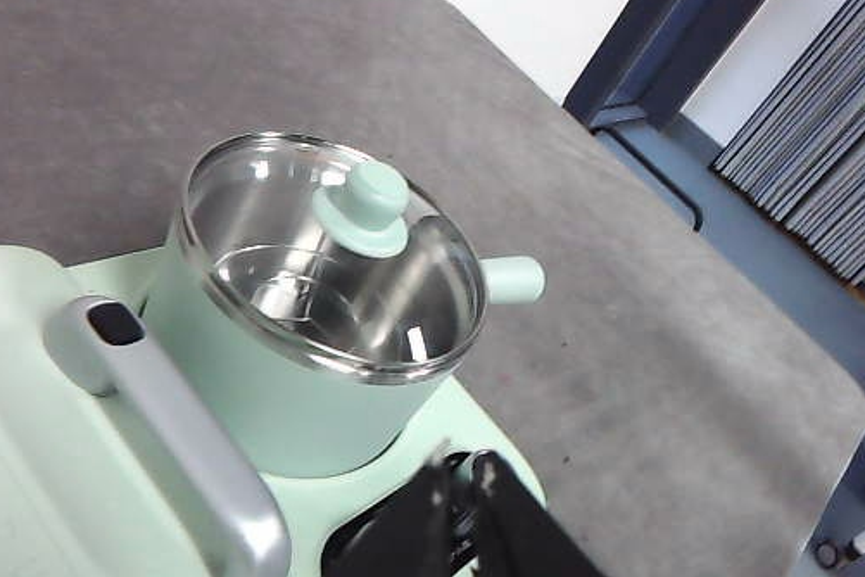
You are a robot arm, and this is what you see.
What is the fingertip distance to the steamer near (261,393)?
It measures 23.9 cm.
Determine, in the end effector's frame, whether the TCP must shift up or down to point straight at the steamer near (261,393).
Shift down.
